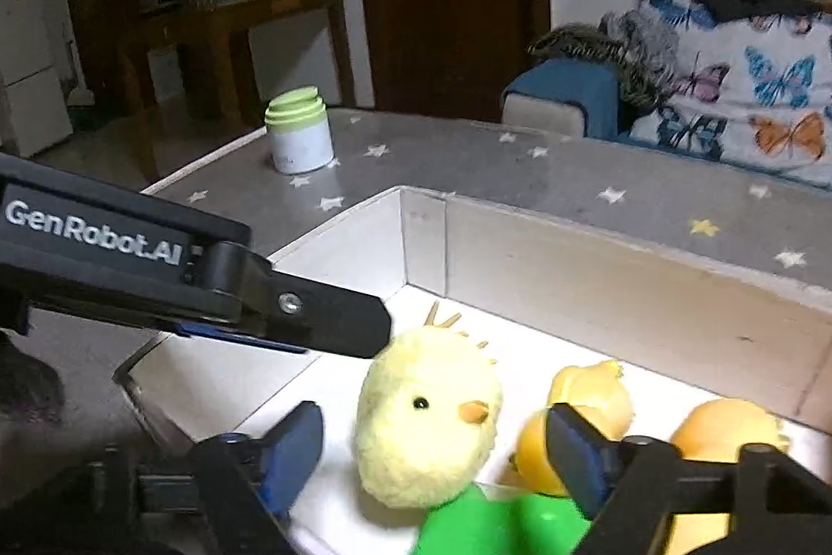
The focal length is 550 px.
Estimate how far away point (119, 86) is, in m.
3.427
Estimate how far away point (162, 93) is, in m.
3.551
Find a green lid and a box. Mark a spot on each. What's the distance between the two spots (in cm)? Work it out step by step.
Green lid: pixel (295, 109), depth ≈ 50.5 cm
Box: pixel (554, 293), depth ≈ 27.4 cm
Gap in the image plane ≈ 26.0 cm
Depth gap = 50.5 - 27.4 = 23.1 cm
Distance = √(gap in the image plane² + depth gap²) = √(26.0² + 23.1²) = 34.8 cm
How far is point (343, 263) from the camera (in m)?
0.291
